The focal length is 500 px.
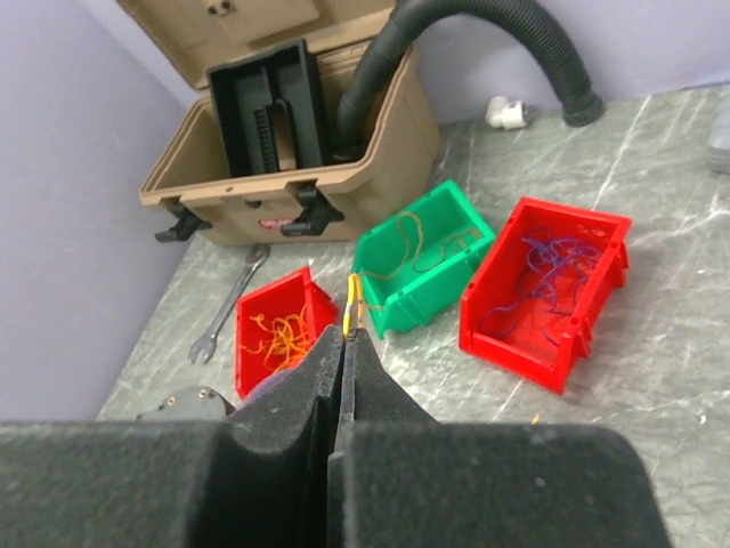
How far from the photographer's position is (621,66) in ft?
2.101

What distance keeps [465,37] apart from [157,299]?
725 mm

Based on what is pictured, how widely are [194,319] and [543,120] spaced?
641 millimetres

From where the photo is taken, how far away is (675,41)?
1.943 ft

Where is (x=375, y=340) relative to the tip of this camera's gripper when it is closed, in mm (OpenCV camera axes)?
(20, 69, 497)

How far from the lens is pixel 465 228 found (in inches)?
26.26

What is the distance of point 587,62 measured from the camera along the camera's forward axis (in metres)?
0.649

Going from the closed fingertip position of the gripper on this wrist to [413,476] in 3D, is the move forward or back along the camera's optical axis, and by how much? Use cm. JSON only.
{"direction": "back", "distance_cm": 11.8}

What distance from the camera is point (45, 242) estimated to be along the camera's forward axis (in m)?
0.798

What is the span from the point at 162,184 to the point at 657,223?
2.373ft

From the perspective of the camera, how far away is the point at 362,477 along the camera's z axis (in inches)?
1.22

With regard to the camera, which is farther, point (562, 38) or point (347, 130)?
point (347, 130)

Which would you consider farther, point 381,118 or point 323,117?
point 323,117

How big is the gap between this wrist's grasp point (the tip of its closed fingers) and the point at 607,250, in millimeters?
408

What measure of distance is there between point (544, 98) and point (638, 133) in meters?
0.145

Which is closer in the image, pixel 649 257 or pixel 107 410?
pixel 649 257

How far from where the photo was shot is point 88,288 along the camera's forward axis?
0.858m

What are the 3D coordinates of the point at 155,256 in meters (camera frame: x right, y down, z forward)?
(-0.408, -0.034, 0.962)

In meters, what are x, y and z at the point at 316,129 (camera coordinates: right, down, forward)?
(-0.070, -0.208, 0.713)

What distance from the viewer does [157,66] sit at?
36.45 inches

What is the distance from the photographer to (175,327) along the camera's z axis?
86.0cm

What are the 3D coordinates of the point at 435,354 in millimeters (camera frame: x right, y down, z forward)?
(84, 96, 595)

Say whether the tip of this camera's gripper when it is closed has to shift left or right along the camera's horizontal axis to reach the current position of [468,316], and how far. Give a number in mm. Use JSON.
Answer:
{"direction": "right", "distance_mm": 116}

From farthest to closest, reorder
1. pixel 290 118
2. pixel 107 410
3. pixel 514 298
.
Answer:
pixel 107 410
pixel 290 118
pixel 514 298

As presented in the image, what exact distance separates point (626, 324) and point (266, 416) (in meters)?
0.517

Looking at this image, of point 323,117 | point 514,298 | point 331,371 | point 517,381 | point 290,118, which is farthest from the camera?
point 290,118

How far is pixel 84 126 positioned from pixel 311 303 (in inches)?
21.82
